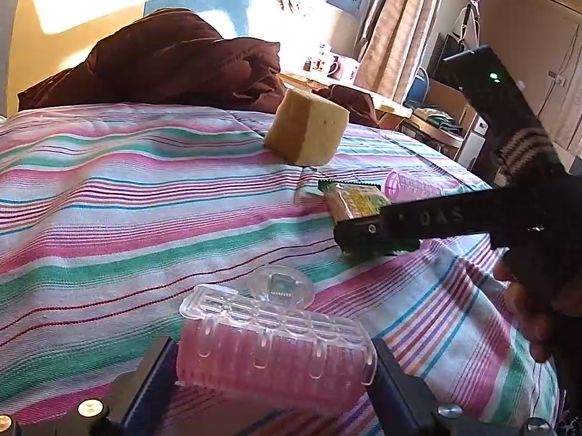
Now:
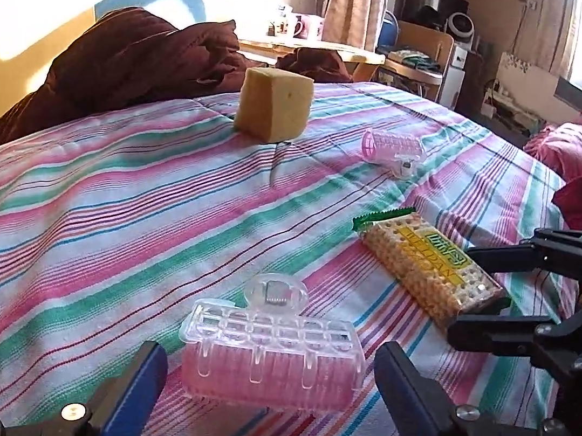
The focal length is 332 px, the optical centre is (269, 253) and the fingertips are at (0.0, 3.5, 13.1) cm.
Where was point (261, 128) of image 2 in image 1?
[291, 149]
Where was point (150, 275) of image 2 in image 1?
[163, 258]
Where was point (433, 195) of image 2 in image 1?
[448, 242]
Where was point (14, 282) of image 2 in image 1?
[17, 234]
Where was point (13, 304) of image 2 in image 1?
[12, 254]
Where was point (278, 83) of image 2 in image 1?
[316, 107]
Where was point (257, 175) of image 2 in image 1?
[281, 191]
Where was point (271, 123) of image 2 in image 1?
[301, 146]
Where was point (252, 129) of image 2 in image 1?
[281, 149]
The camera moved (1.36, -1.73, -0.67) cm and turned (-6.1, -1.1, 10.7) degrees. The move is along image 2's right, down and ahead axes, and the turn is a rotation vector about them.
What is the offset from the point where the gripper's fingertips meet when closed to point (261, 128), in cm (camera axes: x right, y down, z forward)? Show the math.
Same point in image 1: (291, 149)
Lens distortion: too large to triangulate
Depth by eye ≈ 32.3 cm
Right of the camera ≈ -0.8 cm
Down from the camera ≈ -12.9 cm
From the fingertips = (right, down, depth) - fingertips = (-0.8, -12.9, 32.3) - (0.0, 3.5, 13.1) = (-0.8, -16.4, 19.2) cm
Would closing now pinch that exact spot? no
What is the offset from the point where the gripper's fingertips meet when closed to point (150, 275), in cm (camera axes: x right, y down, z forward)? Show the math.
Same point in image 1: (163, 258)
Lens distortion: small
Without the rotation = (163, 258) rotated by (6.1, 1.1, -10.7) degrees = (169, 242)
Disparity in y = 242 - 275 = -33 px
Pixels from centre = 242 - 253 = -11 px
Depth = (focal length * move down - pixels from centre * move ahead) / disparity = (332 * (-1.73) - (-11) * (-0.67)) / (-33) = (-574.36 - 7.37) / (-33) = -581.73 / (-33) = 17.6 cm
Right of the camera ≈ -6.6 cm
Down from the camera ≈ 1.2 cm
From the fingertips = (right, down, depth) - fingertips = (-6.6, 1.2, 17.6) - (0.0, 3.5, 13.1) = (-6.6, -2.3, 4.5) cm
Would closing now pinch that exact spot? no
